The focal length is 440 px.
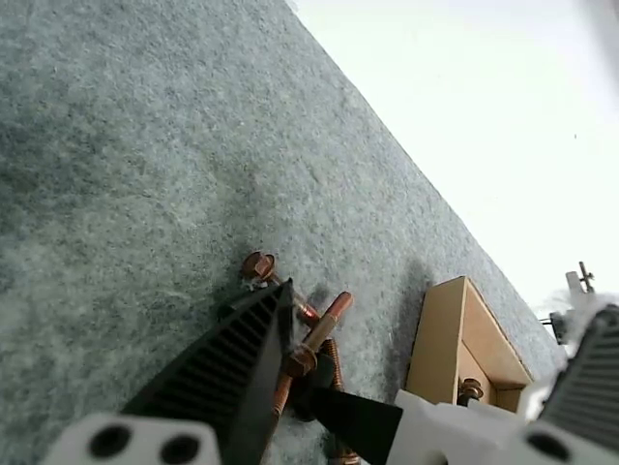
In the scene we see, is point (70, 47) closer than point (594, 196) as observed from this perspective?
Yes

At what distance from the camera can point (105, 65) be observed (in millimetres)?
218

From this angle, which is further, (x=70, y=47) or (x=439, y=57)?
(x=439, y=57)

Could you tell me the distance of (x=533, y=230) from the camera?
1.871 feet

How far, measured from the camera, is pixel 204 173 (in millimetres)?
243

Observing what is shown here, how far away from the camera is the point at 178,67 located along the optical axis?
259 mm

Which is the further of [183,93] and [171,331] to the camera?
[183,93]

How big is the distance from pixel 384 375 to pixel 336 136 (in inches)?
7.94

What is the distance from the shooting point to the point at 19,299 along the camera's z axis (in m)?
0.15

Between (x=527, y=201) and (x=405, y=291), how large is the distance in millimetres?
259

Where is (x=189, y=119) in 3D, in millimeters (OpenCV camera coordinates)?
(-68, -65, 250)

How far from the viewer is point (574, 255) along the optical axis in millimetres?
595

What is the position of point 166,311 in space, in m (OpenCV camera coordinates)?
(-0.063, 0.034, 0.194)

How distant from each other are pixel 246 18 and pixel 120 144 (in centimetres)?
18.5

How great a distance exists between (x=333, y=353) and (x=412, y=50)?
0.31 m

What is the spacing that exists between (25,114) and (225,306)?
4.67 inches

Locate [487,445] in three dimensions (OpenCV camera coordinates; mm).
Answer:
(56, 65, 136)

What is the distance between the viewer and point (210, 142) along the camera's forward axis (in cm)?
25.6

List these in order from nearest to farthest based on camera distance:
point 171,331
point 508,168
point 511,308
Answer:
point 171,331 → point 508,168 → point 511,308

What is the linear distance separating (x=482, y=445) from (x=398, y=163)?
368 millimetres

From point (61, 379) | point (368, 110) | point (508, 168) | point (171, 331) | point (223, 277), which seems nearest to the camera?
point (61, 379)

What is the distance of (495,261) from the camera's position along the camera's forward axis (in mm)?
622

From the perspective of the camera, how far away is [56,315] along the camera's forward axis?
0.522 feet
